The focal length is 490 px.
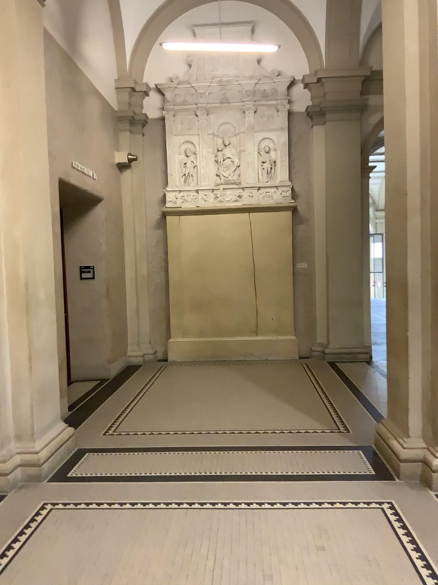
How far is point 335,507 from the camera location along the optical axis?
322 centimetres

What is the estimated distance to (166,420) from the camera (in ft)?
16.4

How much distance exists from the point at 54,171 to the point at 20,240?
812mm

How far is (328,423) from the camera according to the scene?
15.7ft

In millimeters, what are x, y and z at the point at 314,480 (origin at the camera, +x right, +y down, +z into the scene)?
(727, 1453, 3646)

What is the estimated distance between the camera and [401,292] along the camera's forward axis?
374 cm

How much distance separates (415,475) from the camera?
356 centimetres

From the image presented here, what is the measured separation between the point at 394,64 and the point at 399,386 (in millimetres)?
2462

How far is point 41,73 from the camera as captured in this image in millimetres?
4141

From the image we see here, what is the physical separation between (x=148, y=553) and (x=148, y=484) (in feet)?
2.95

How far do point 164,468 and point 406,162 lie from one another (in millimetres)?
3031

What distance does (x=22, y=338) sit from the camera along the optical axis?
3.86m

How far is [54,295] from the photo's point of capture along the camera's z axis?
426cm

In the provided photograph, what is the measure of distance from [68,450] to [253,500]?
1795mm

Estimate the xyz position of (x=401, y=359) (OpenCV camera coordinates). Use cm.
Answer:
(142, 56, 374)

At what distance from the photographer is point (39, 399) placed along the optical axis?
159 inches

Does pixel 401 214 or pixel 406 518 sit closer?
pixel 406 518

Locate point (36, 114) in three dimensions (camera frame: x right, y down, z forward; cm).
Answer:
(-151, -142, 403)

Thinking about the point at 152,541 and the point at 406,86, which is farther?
the point at 406,86

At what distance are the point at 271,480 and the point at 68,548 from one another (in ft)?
5.04
